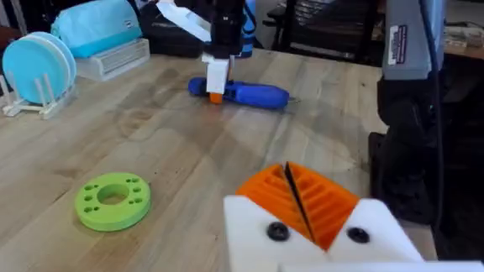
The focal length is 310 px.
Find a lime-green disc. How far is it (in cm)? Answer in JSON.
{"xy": [113, 202], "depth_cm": 39.3}
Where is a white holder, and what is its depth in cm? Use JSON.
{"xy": [48, 109], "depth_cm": 56.1}
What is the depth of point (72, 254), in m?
0.333
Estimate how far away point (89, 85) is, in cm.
68.8
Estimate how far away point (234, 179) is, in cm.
44.5
